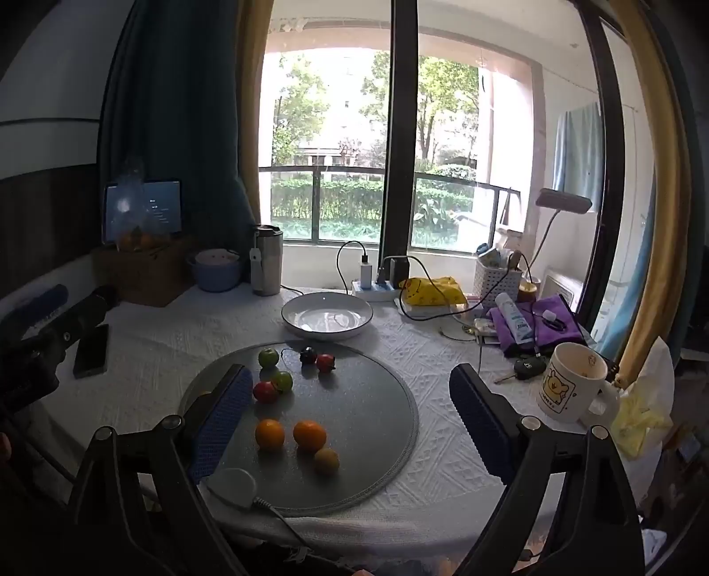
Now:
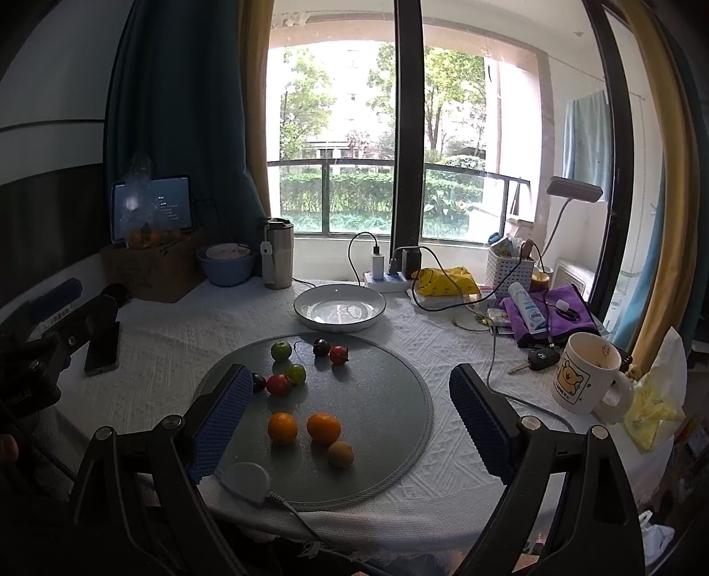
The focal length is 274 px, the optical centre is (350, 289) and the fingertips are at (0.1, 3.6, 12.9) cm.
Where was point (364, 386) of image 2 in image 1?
[350, 394]
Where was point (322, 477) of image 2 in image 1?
[308, 484]
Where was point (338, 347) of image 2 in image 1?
[324, 355]
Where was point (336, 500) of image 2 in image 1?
[323, 507]
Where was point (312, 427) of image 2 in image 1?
[298, 434]
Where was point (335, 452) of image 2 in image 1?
[321, 459]
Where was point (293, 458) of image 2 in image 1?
[280, 464]
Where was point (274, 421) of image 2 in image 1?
[261, 427]
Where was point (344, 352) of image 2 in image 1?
[331, 360]
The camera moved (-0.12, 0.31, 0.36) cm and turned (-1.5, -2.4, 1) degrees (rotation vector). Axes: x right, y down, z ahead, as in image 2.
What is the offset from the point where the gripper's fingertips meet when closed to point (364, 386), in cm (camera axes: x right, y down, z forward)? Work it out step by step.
Same point in image 1: (350, 394)
Lens distortion: small
With the camera's turn undone = (350, 394) rotated by (1.5, 2.4, -1) degrees = (363, 386)
Shift in x = 363 - 364 = -1 px, too small to triangulate
Depth: about 35.1 cm
Right of the camera: about 1.9 cm
Down from the camera: about 13.0 cm
Offset = (right, down, depth) - fingertips = (1.9, 13.0, 35.1) - (0.1, 3.6, 12.9) = (1.8, 9.4, 22.2) cm
If I closed now, would that point be between the fingertips? no
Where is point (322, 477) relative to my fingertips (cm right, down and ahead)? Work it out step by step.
Same point in image 1: (308, 484)
Lens distortion: too large to triangulate
Depth: about 22.1 cm
Right of the camera: about -2.8 cm
Down from the camera: about 18.5 cm
Offset = (right, down, depth) - fingertips = (-2.8, 18.5, 22.1) - (0.1, 3.6, 12.9) = (-2.9, 14.9, 9.2) cm
If I closed now, would that point be between the fingertips? no
